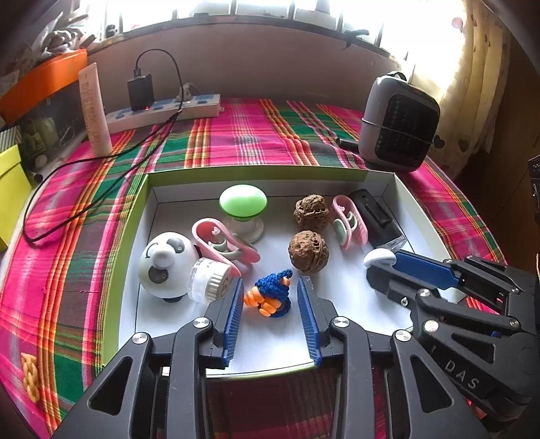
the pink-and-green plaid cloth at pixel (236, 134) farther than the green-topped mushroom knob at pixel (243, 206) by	13.4 centimetres.
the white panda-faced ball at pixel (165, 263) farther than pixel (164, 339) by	4.5 centimetres.
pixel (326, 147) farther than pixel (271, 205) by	8.2 centimetres.
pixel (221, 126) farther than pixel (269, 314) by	17.0 centimetres.
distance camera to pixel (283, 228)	16.9 centimetres.
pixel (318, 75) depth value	42.2 centimetres.
